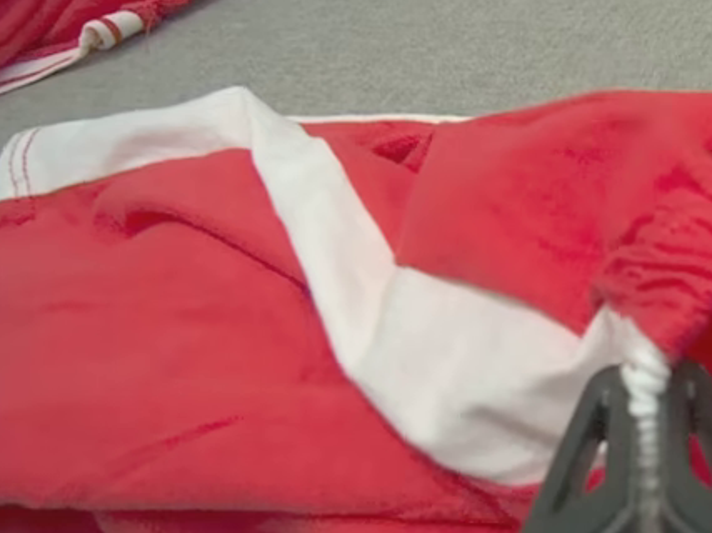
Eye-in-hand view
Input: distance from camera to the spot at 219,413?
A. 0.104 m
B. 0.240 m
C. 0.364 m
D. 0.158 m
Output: D
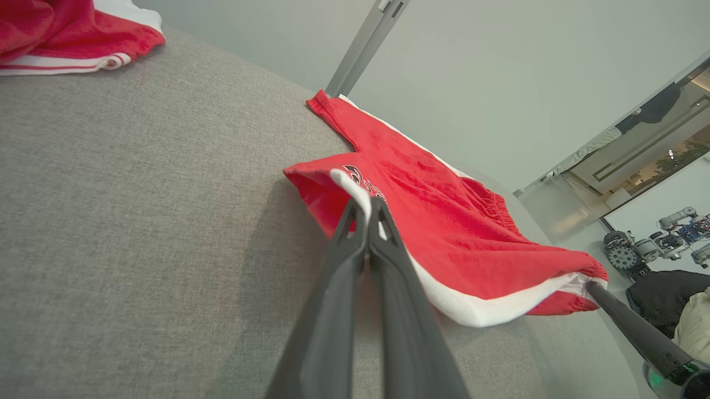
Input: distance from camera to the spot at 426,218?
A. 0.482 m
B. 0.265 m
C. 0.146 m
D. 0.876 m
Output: B
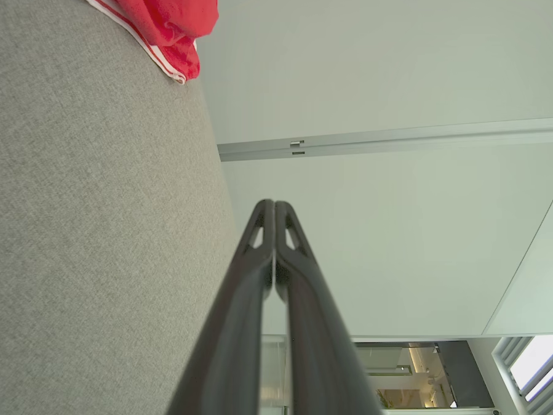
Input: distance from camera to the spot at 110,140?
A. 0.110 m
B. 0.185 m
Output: B
